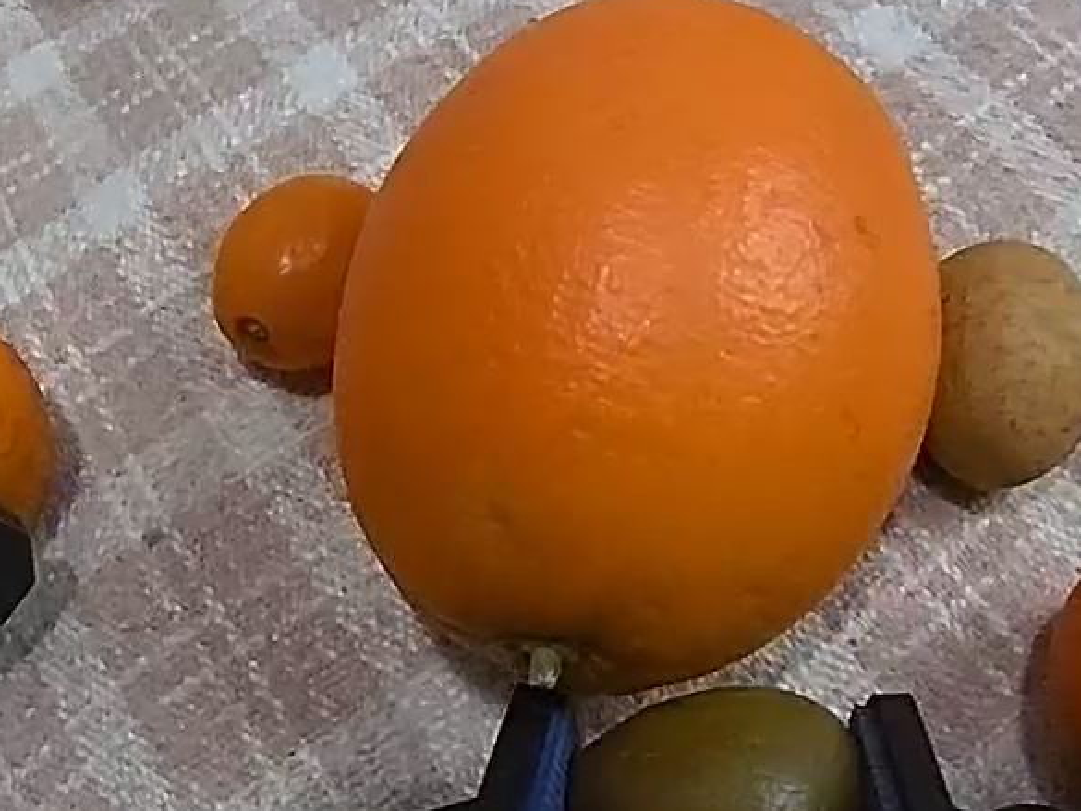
Measured side to side, is the orange @ (634, 375) larger than 3 cm? Yes or no?
=> Yes
Kindly provide the distance between the brown fruit @ (1024, 350) and the green-brown fruit @ (716, 808).
=> 6.3 cm
hey which is further back, the brown fruit @ (1024, 350) or the green-brown fruit @ (716, 808)
=> The brown fruit
i need the depth for the orange @ (634, 375)
=> 9.5 cm
